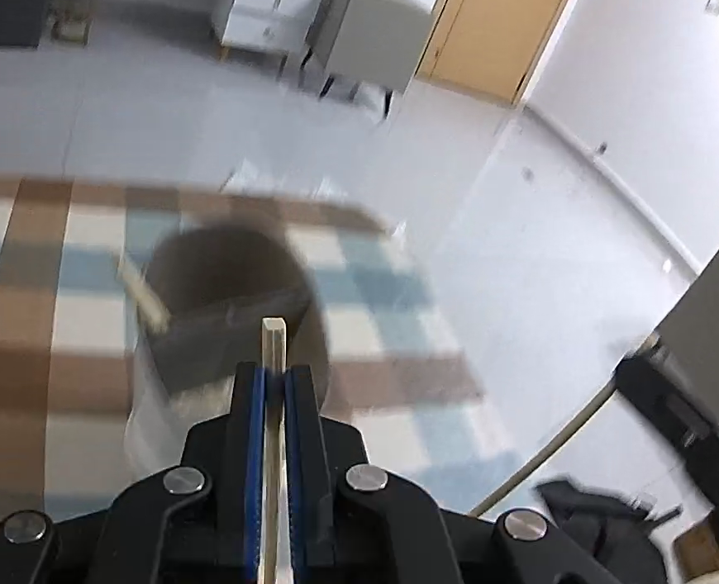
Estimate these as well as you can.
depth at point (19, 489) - 0.262 m
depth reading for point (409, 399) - 0.471 m
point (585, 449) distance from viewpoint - 1.092 m
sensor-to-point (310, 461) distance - 0.082 m
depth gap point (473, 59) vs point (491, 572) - 2.642 m
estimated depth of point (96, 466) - 0.302 m
